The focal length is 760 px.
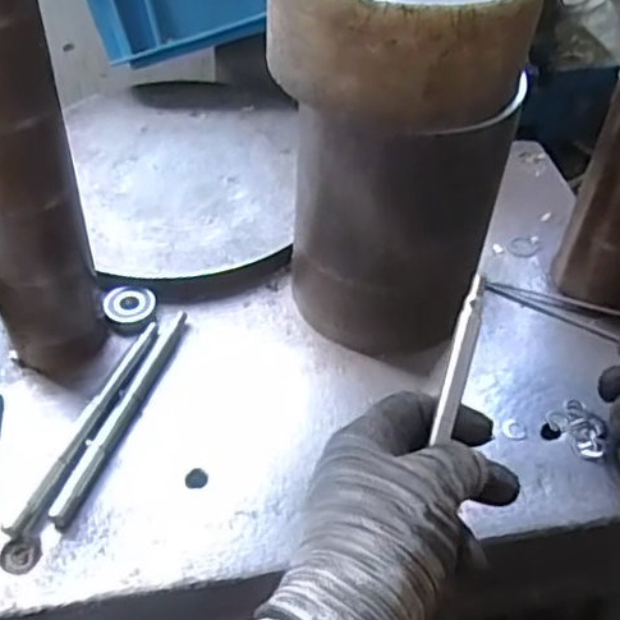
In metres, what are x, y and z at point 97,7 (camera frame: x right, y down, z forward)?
(-0.188, -0.268, 0.665)

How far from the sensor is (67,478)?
1.456ft

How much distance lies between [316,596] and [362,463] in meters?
0.061

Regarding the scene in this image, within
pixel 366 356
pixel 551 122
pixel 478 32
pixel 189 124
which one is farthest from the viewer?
pixel 551 122

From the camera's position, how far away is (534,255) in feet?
1.977

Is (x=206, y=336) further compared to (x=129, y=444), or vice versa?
(x=206, y=336)

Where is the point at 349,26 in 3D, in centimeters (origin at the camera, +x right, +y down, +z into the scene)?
(1.9, -13.5, 35.8)

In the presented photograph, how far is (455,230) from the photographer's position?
0.485 meters

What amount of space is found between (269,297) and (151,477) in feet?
0.534

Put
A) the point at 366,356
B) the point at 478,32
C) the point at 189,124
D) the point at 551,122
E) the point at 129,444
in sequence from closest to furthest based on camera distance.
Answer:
1. the point at 478,32
2. the point at 129,444
3. the point at 366,356
4. the point at 189,124
5. the point at 551,122

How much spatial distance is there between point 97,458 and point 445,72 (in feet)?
0.959

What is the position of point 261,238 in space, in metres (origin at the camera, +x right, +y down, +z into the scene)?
(-0.037, -0.054, 0.577)

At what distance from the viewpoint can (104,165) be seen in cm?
62.7

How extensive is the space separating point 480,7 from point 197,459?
30.0 centimetres

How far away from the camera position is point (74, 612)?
0.415 metres

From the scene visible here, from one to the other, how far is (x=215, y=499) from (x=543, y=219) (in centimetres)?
36.6

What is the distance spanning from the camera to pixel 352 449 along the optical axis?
34.7 centimetres

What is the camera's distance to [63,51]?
38.77 inches

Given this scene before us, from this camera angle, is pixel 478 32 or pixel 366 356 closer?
pixel 478 32

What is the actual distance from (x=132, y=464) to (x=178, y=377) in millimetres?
71

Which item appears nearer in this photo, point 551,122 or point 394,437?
point 394,437

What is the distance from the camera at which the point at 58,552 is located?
1.403 feet

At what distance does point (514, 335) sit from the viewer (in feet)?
1.802
